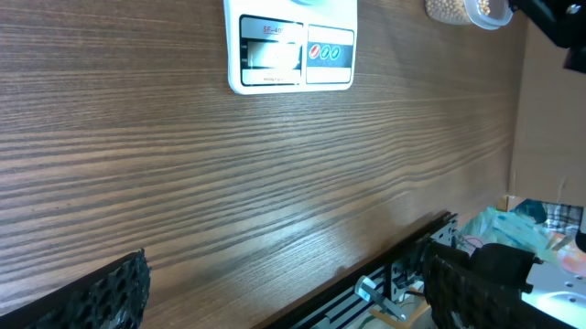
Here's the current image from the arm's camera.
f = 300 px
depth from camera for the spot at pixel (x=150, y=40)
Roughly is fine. 21 centimetres
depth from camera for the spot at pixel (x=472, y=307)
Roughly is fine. 8 centimetres
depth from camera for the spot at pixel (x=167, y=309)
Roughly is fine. 25 centimetres
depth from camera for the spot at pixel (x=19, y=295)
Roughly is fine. 19 centimetres
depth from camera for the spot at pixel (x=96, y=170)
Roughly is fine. 20 centimetres
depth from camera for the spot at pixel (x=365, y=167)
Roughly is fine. 40 centimetres
